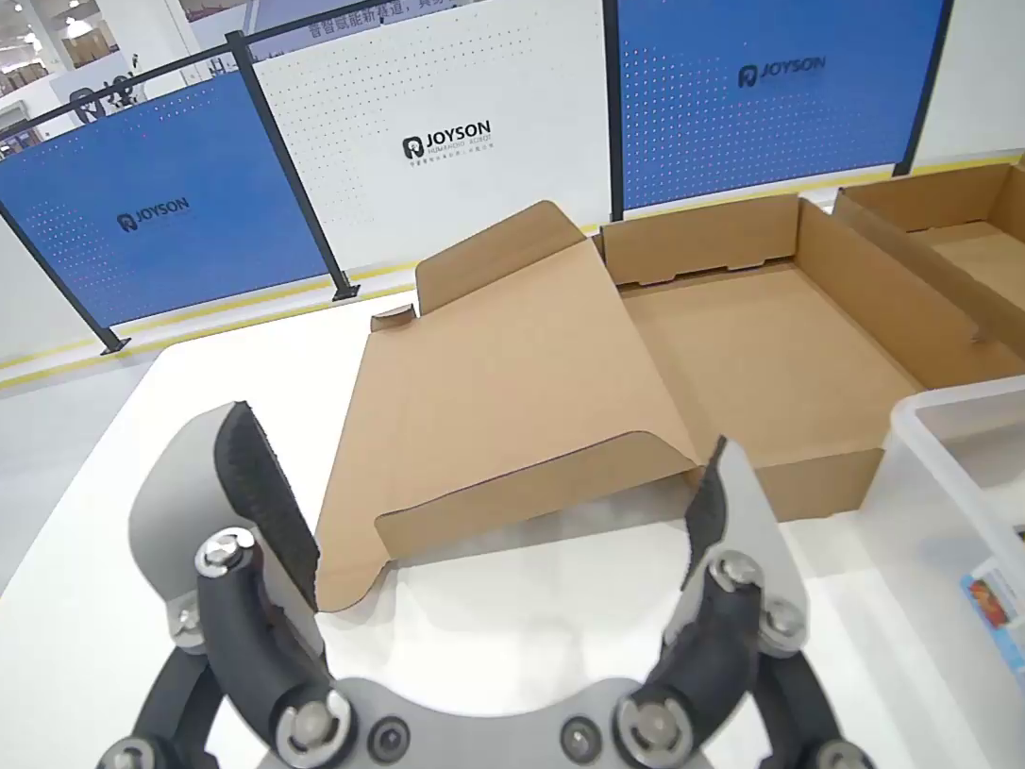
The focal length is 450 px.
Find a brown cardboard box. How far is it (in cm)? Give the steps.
Location: (534, 388)
Edges: (345, 424), (953, 306)
Size in pixels = sqrt((953 - 345)^2 + (424 - 306)^2) = 619 px
True size: about 49.5 cm
Depth = focal length * true size / size in pixels = 450 * 49.5 / 619 = 36.0 cm
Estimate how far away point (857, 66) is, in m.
1.914
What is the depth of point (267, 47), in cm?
177.7
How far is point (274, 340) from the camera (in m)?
0.569
